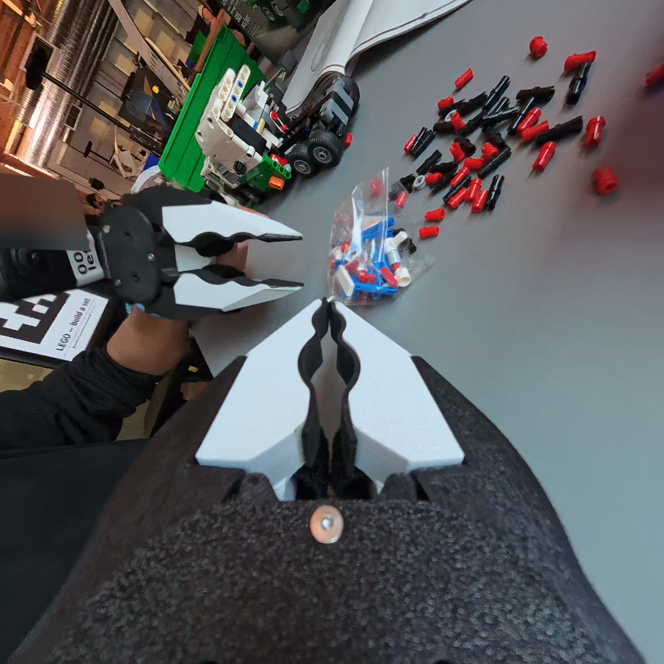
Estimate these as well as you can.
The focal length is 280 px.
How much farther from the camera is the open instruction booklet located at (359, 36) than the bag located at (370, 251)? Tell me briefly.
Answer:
Approximately 11.3 cm.
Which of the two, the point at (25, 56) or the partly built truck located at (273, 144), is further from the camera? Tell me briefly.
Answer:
the point at (25, 56)
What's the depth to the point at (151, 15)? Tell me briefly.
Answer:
491.9 cm from the camera.
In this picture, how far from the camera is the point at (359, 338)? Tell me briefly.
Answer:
Roughly 10.4 cm from the viewpoint.
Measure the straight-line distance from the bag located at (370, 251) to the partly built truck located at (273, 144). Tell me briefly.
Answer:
roughly 22.8 cm
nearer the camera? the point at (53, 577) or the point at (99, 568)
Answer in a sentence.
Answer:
Pretty sure it's the point at (99, 568).
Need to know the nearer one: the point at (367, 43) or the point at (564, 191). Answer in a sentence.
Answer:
The point at (564, 191) is closer to the camera.
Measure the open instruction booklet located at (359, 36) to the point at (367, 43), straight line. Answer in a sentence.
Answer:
The distance is about 2.9 cm.
